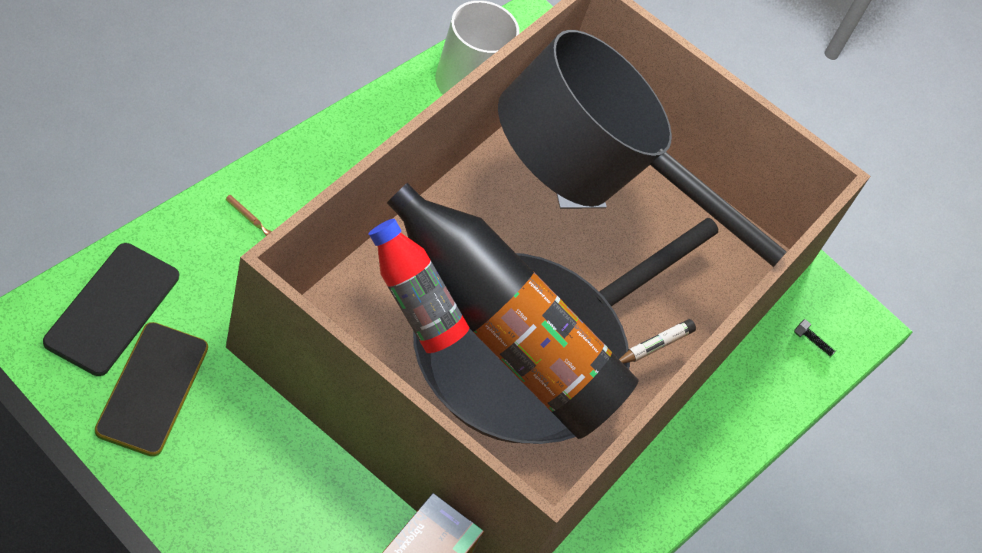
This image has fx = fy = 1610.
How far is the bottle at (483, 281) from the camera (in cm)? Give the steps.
True size ≈ 31.2 cm
Endpoints: (396, 192), (612, 413)
Size in the image = √((612 − 396)² + (413 − 192)²) = 309 px
Distance = focal length × true size ÷ size in the image = 1610 × 31.2 ÷ 309 = 162.6 cm
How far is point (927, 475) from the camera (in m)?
2.623
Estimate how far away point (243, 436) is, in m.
1.645
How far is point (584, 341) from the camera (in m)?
1.625
